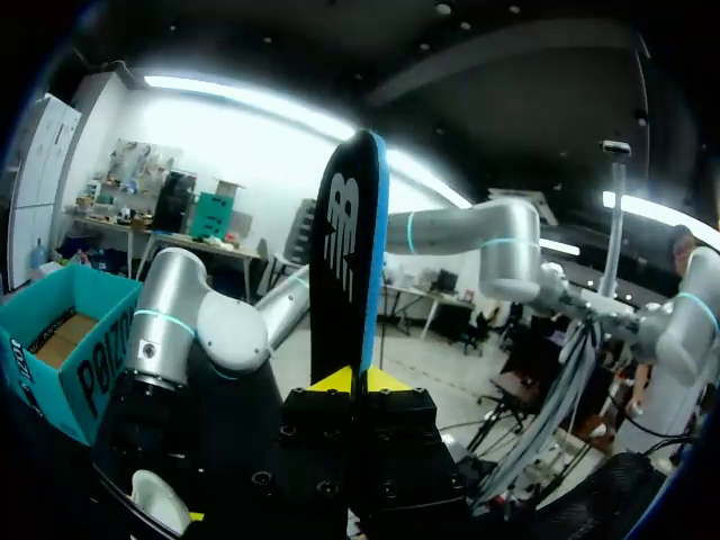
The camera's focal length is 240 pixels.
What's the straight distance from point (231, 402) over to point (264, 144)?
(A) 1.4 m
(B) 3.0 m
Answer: B
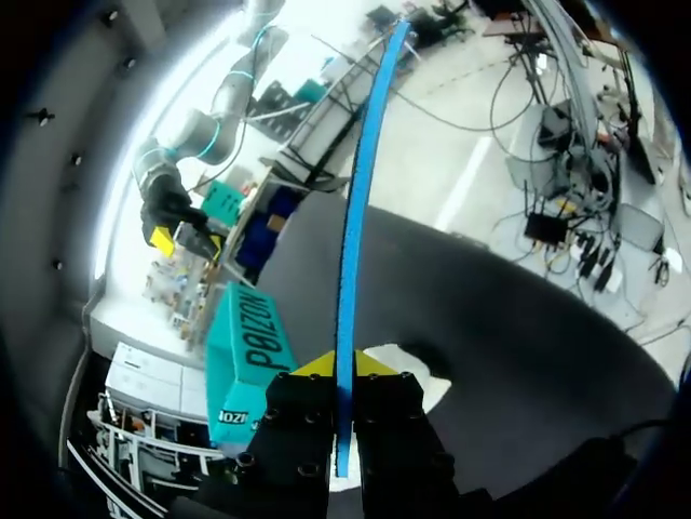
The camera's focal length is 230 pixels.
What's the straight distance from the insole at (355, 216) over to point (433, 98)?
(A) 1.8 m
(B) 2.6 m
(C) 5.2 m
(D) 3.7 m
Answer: B
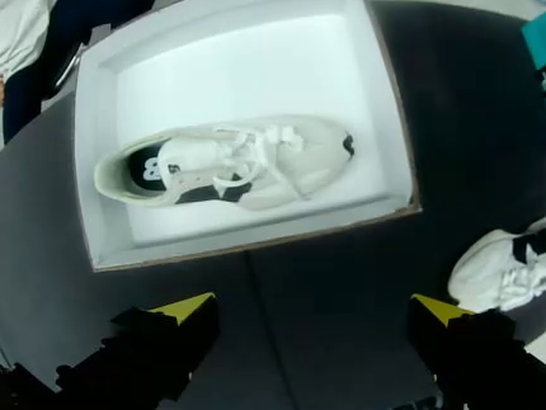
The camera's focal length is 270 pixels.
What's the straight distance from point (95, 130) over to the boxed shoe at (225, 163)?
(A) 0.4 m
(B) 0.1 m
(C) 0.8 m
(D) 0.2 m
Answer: D
